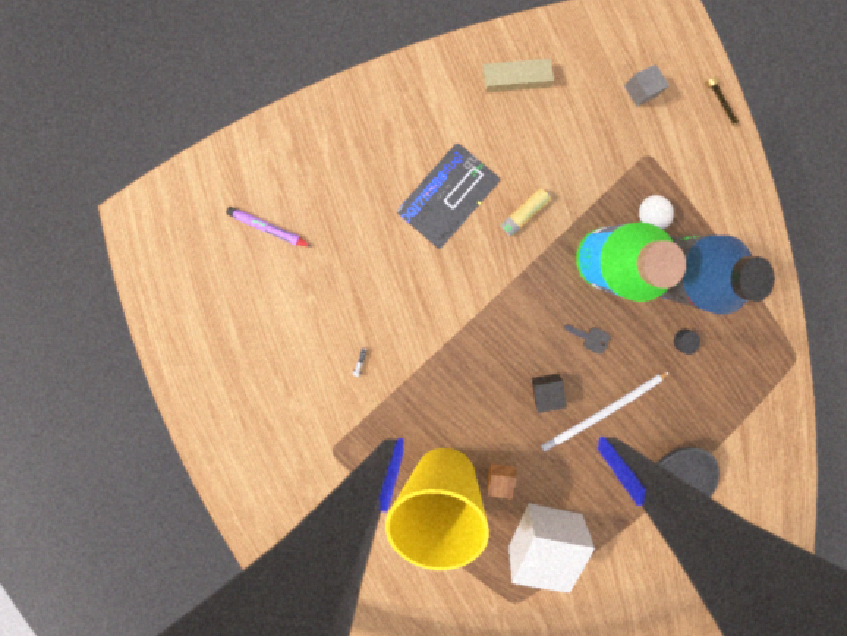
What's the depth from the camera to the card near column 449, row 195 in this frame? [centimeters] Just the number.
40.4
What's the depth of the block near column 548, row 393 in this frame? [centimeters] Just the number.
39.1
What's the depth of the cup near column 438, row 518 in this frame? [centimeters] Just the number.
39.3
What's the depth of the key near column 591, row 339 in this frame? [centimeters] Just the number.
40.9
